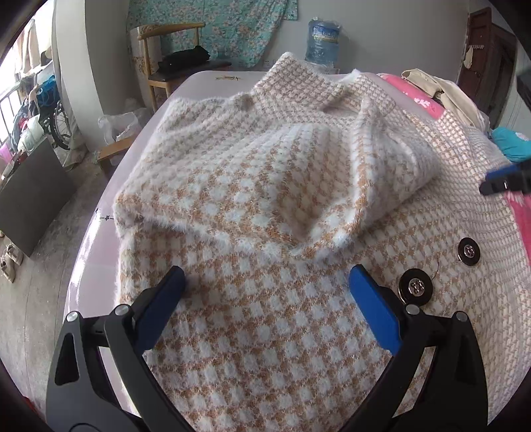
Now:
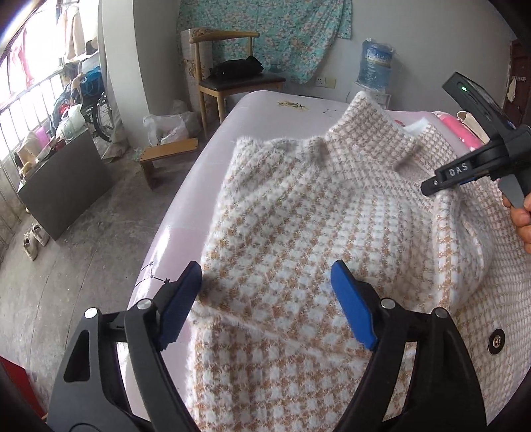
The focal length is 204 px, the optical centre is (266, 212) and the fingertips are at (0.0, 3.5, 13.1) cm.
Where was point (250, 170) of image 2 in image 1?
[176, 118]
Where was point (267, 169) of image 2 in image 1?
[191, 115]
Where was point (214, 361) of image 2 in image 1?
[134, 267]
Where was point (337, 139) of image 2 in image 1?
[261, 92]
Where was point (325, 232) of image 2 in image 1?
[237, 145]
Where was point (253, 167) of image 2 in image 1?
[178, 116]
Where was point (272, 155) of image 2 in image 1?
[196, 105]
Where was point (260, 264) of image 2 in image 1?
[172, 165]
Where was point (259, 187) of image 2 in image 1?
[183, 127]
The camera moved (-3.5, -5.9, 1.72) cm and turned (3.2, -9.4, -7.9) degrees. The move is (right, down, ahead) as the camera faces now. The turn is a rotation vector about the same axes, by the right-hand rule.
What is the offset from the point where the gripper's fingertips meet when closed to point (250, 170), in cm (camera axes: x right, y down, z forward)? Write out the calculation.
In image 1: (176, 118)
Lens distortion: too large to triangulate
Depth by eye ≈ 18.4 cm
Right of the camera = (x - centre x) · depth / focal length = (250 - 266) · 18.4 / 204 = -1.4 cm
Down from the camera = (y - centre y) · depth / focal length = (170 - 212) · 18.4 / 204 = -3.8 cm
From the fingertips = (right, down, depth) - fingertips = (-1.4, -3.8, 18.4) - (0.0, 3.5, 13.1) = (-1.4, -7.3, 5.3) cm
Between the fingers? no
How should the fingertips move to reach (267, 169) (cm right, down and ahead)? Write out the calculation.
In image 1: (191, 115)
Lens distortion: too large to triangulate
Depth by eye ≈ 18.8 cm
Right of the camera = (x - centre x) · depth / focal length = (267 - 266) · 18.8 / 204 = 0.1 cm
Down from the camera = (y - centre y) · depth / focal length = (169 - 212) · 18.8 / 204 = -4.0 cm
From the fingertips = (right, down, depth) - fingertips = (0.1, -4.0, 18.8) - (0.0, 3.5, 13.1) = (0.1, -7.5, 5.7) cm
Between the fingers? no
